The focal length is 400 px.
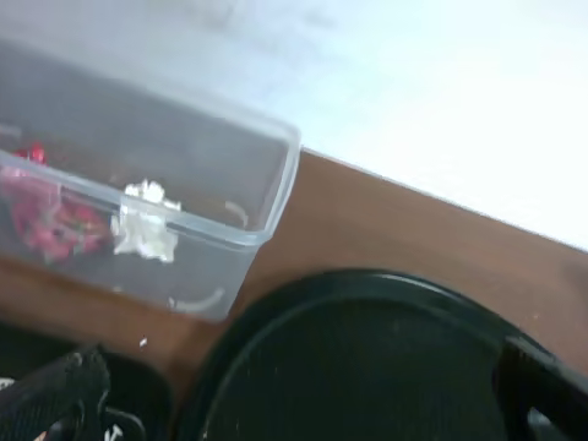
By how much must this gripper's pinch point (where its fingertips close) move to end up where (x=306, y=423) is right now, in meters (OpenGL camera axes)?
(0.007, -0.099, -0.165)

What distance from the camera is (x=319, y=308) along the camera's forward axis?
0.342 meters

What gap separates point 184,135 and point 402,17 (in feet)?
0.973

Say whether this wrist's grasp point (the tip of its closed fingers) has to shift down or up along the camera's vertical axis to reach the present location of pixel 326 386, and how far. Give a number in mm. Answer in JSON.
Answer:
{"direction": "down", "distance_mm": 86}

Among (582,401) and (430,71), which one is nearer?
(582,401)

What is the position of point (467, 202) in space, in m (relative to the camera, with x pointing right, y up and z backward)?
(0.267, 0.027, -0.605)

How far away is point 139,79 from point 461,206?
50.5 cm

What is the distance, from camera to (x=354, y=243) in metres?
0.441

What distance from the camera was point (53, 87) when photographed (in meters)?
0.394

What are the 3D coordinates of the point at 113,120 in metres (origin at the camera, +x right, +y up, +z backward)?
(-0.181, 0.100, -0.403)

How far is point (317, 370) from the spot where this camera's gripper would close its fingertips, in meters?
0.214

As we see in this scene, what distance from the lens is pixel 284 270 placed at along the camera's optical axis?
372 millimetres

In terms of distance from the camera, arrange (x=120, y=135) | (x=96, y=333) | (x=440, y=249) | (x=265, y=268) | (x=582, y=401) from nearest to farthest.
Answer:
(x=582, y=401) → (x=96, y=333) → (x=265, y=268) → (x=120, y=135) → (x=440, y=249)

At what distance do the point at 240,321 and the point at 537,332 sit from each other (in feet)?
1.087

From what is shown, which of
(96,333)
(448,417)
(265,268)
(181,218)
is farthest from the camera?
(265,268)

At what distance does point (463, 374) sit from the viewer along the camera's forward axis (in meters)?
0.336

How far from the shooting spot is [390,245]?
45.9 centimetres

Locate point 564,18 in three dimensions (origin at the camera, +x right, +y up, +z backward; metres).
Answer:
(0.317, 0.237, -0.454)

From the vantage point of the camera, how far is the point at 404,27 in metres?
0.479

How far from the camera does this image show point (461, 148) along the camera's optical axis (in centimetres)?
55.7

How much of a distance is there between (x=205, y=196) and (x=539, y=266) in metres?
0.458

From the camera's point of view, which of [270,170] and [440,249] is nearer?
[270,170]

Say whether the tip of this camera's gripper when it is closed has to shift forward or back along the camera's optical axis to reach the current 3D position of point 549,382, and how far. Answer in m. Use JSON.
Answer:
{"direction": "back", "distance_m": 0.022}

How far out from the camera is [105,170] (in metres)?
0.404

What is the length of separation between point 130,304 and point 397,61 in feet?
1.375

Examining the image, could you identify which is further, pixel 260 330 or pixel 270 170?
pixel 270 170

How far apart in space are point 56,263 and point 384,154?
1.422 feet
